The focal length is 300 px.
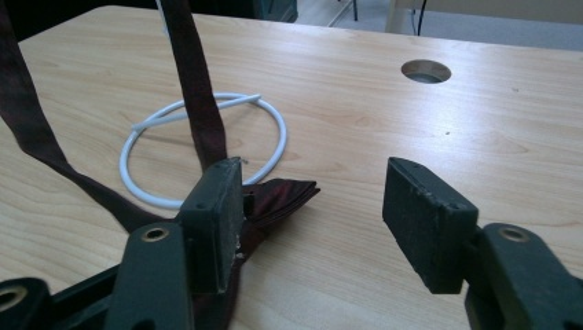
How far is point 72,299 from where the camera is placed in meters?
0.061

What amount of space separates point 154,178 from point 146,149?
0.117 ft

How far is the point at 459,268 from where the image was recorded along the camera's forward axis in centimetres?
7.3

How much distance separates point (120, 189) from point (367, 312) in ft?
0.621

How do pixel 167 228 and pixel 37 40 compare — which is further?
pixel 37 40

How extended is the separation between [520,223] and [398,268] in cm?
8.5

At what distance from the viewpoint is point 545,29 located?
1560mm

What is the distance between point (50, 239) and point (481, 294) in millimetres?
240

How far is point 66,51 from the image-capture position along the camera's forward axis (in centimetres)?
39.8

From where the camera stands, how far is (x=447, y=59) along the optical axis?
32.4 centimetres

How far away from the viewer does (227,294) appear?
0.535ft

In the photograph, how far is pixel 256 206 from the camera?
7.39 inches

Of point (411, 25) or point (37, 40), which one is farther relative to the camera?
point (411, 25)

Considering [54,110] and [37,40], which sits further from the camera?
[37,40]

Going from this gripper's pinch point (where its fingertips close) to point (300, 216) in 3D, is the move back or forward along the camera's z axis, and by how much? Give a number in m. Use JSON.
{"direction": "forward", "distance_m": 0.084}

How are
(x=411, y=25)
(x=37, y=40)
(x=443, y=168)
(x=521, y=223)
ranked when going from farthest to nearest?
(x=411, y=25), (x=37, y=40), (x=443, y=168), (x=521, y=223)

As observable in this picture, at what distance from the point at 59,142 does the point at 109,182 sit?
83 mm

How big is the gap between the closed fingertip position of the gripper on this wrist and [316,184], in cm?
10.2

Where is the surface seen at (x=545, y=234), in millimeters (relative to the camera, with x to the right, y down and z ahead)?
(152, 42, 177)

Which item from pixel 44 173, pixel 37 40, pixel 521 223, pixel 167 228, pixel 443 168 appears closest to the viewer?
pixel 167 228

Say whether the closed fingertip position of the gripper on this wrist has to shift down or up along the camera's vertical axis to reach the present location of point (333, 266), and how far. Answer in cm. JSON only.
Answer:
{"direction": "down", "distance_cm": 5.2}

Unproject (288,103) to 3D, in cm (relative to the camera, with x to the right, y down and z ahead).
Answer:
(-0.3, -5.8, 28.4)

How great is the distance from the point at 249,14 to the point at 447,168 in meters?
1.582

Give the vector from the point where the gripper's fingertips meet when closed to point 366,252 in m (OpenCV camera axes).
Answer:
(0.036, 0.045, 0.064)

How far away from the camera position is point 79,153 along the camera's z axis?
251 millimetres

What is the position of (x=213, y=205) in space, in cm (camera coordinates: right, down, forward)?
(-1.9, 1.0, 7.2)

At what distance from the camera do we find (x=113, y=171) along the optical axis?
0.234 m
